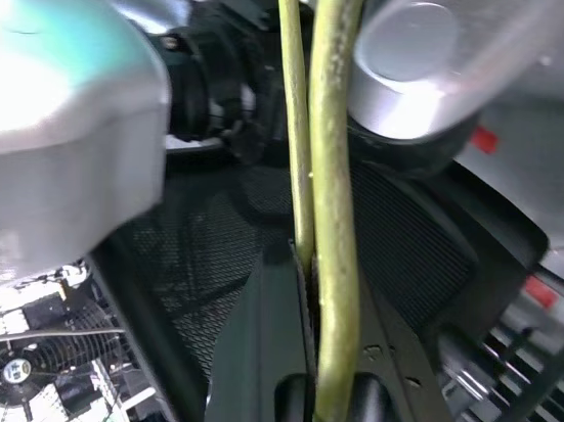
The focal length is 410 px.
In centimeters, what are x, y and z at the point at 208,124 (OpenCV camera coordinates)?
(-4.4, -5.2, 23.9)

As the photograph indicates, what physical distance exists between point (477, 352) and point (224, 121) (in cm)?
28.5

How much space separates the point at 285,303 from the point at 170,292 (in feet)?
0.815

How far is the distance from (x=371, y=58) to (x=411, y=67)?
1.00 inches

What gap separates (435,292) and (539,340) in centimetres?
67.8

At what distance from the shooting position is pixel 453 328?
0.361 metres

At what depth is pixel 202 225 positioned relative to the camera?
14.48 inches

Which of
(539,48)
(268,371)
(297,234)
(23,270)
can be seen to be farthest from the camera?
(539,48)

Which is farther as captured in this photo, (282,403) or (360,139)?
(360,139)

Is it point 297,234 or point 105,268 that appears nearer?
point 297,234

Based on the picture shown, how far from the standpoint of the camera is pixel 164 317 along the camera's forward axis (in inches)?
9.77

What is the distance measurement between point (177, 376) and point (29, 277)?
9.5 centimetres

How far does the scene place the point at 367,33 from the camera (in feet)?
0.814

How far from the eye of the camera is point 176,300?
29.6 centimetres

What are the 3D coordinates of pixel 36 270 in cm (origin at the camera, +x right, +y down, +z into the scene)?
(-11.7, 2.8, 18.4)

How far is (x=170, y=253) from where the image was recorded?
332mm

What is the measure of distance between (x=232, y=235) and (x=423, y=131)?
0.628ft

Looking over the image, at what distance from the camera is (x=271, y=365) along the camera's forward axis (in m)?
0.062

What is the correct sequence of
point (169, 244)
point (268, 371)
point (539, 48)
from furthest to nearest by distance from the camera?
point (169, 244) → point (539, 48) → point (268, 371)

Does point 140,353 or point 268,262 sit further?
point 140,353

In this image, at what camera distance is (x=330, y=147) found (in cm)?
6.1

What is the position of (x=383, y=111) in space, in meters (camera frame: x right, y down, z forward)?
(0.063, -0.062, 0.252)

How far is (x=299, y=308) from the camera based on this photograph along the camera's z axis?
0.071m
